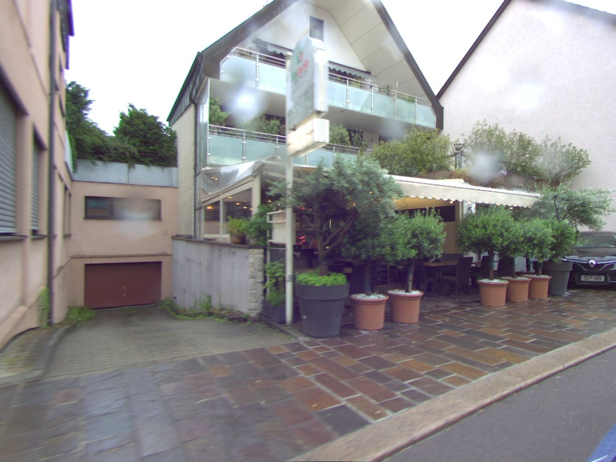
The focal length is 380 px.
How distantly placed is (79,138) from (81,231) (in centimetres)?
416

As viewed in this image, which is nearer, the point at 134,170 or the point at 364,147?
the point at 364,147

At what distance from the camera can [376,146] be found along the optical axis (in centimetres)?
1373

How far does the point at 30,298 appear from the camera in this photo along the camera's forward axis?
6062 mm

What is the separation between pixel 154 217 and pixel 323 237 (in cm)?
1690

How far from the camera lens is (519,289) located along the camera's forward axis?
292 inches

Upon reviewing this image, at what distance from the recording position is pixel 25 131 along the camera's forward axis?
586 centimetres

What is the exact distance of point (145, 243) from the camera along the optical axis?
20.0m

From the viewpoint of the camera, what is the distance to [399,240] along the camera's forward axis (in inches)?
212

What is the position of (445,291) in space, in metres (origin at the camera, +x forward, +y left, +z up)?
(8.86, -3.25, -1.37)

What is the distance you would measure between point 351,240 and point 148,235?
1658cm

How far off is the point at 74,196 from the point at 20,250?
14694mm

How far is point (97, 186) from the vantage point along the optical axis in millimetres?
18935

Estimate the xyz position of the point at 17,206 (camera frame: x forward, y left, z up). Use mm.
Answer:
(5786, 4221, 349)

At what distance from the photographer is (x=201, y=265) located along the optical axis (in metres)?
11.5

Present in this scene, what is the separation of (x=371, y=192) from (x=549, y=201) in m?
6.25

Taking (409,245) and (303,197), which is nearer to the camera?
(409,245)

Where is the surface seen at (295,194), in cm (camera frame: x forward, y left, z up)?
(578, 19, 53)

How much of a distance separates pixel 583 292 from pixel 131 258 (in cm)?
1873

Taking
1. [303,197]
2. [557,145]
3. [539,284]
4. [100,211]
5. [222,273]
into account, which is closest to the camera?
[303,197]

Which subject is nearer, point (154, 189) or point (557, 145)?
point (557, 145)

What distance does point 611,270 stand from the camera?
8.66 meters

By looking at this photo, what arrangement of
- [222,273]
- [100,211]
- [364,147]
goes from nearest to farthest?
1. [222,273]
2. [364,147]
3. [100,211]
